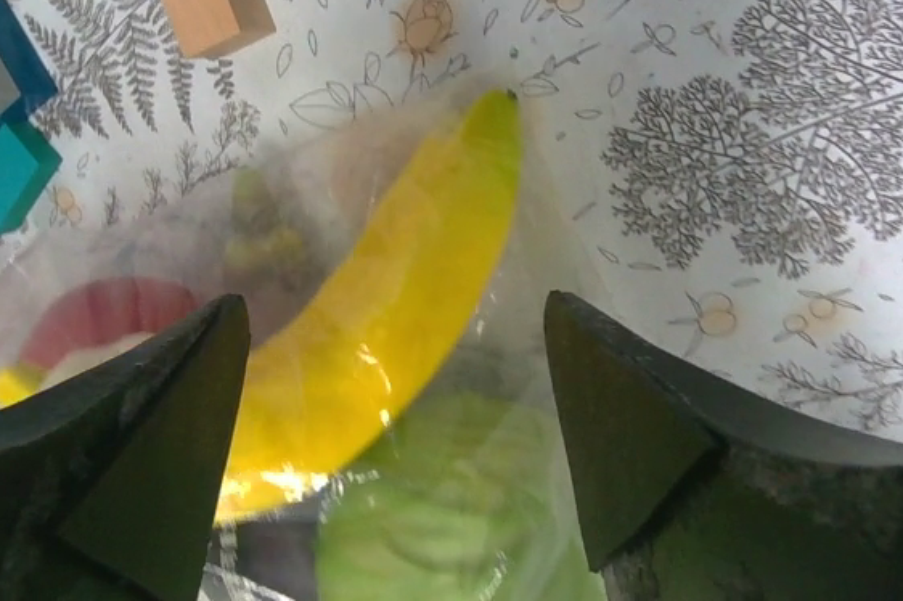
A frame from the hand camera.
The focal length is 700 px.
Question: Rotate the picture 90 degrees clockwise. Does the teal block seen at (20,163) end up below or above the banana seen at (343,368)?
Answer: above

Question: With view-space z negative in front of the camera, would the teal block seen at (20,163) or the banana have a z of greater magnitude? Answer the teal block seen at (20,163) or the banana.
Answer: the teal block

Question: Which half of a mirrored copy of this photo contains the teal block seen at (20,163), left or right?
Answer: right

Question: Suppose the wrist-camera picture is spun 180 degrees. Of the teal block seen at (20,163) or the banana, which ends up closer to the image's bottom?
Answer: the teal block

